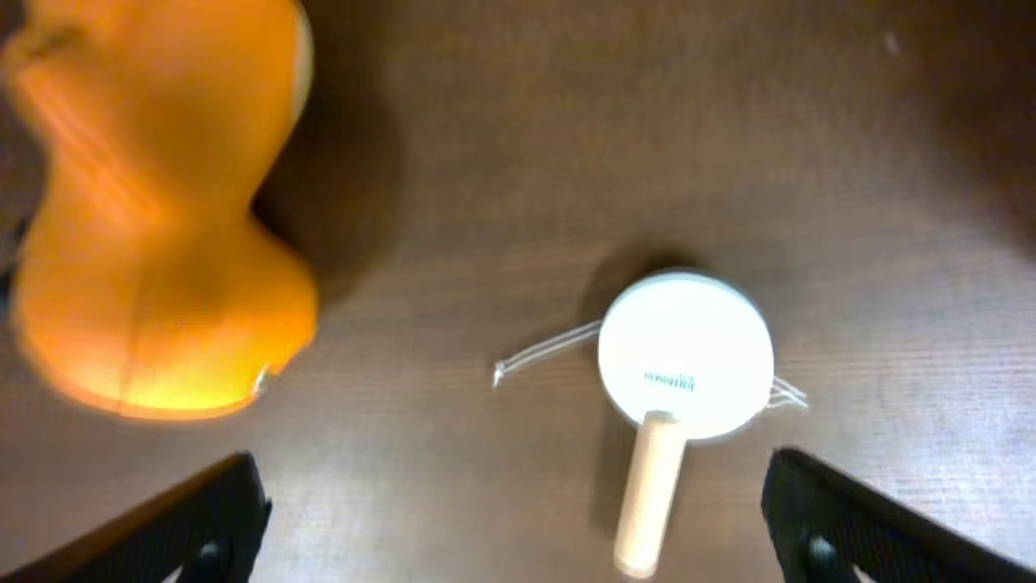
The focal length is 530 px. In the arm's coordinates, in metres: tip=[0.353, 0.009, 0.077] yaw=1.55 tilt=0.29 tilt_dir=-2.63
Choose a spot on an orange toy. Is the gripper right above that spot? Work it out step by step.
Orange toy: at (159, 83)
Going straight down, the gripper lands at: (555, 343)
Gap right in the picture ≈ -0.080 m
Gap up in the picture ≈ 0.072 m
Picture right, in the arm's axes = (cos(yaw), sin(yaw)) = (cos(1.55), sin(1.55)) = (0.021, 1.000)
Picture up, in the arm's axes = (-sin(yaw), cos(yaw)) = (-1.000, 0.021)
Move = gap right × picture right + gap up × picture up = -0.080 × (0.021, 1.000) + 0.072 × (-1.000, 0.021) = (-0.074, -0.078) m
Goal = tip + move = (0.353, 0.009) + (-0.074, -0.078) = (0.279, -0.069) m
Length of the move = √((-0.074)² + (-0.078)²) = 0.108 m
Lined up (within 0.02 m)? 0.108 ≥ 0.02, so no
